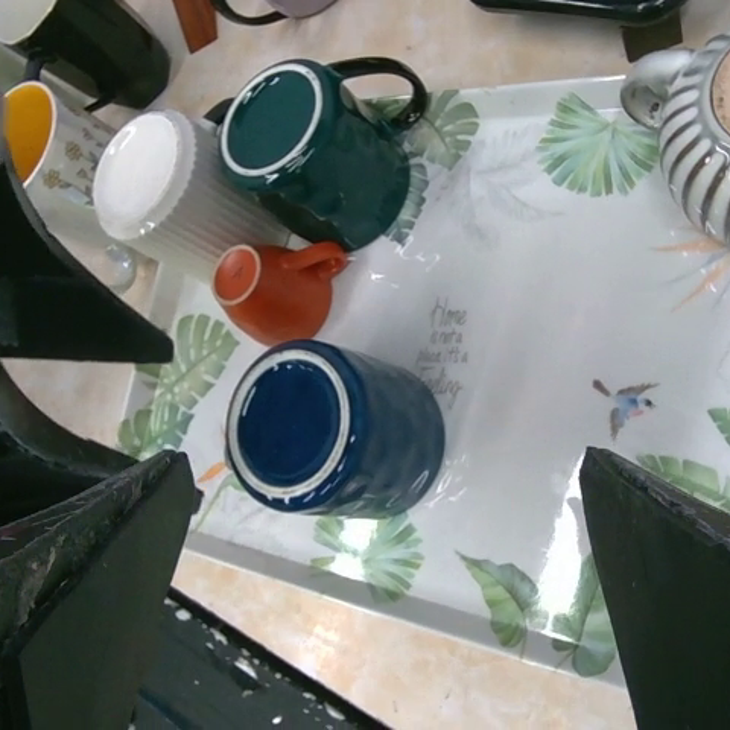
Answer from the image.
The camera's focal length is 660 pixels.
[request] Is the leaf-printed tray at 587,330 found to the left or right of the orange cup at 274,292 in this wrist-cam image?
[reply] Right
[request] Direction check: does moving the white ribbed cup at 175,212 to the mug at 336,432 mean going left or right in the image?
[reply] Right
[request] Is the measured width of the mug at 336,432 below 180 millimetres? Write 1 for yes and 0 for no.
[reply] 1
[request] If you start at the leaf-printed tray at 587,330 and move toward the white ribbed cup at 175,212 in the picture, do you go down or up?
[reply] Up
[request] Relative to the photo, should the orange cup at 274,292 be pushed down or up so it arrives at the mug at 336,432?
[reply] Down
